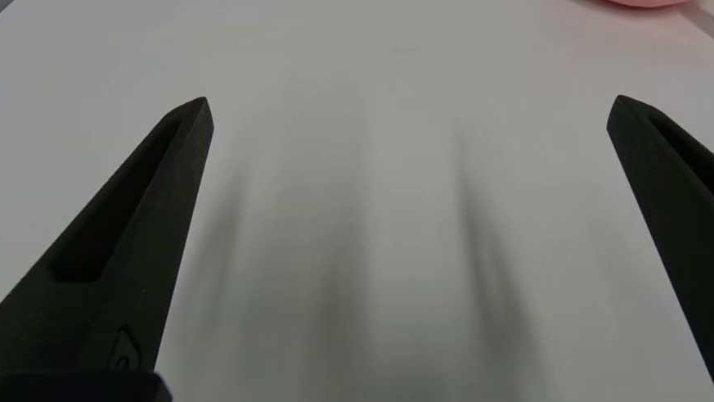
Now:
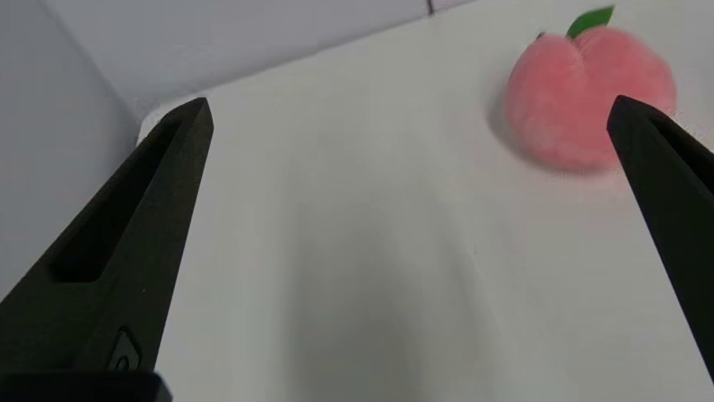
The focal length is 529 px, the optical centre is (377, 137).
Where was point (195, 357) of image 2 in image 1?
[116, 55]
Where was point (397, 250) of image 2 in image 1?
[390, 25]
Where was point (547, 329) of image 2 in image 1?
[546, 119]
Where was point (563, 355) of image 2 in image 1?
[559, 143]
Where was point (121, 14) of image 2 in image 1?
out of view
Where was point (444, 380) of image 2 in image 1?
[408, 132]
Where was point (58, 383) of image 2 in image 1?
on the gripper
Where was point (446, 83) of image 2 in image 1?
out of view
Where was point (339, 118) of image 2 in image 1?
out of view
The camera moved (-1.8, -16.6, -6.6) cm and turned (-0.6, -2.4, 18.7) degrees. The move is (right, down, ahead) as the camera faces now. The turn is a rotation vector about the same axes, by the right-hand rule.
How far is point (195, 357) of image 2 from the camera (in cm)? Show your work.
In image 1: (116, 55)
Lens distortion: small
Without the rotation = (116, 55) rotated by (0.6, 2.4, -18.7) degrees = (129, 134)
Parallax in y = 134 - 357 = -223 px
Pixels from centre = 134 - 137 = -3 px
Depth = (focal length * move down - pixels from centre * move ahead) / parallax = (529 * (-16.6) - (-3) * (-6.6)) / (-223) = (-8781.4 - 19.8) / (-223) = -8801.2 / (-223) = 39.5 cm
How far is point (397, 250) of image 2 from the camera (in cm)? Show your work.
In image 1: (390, 25)
Lens distortion: small
Without the rotation = (390, 25) rotated by (0.6, 2.4, -18.7) degrees = (374, 17)
Parallax in y = 17 - 250 = -233 px
Pixels from centre = 17 - 137 = -120 px
Depth = (focal length * move down - pixels from centre * move ahead) / parallax = (529 * (-16.6) - (-120) * (-6.6)) / (-233) = (-8781.4 - 792) / (-233) = -9573.4 / (-233) = 41.1 cm
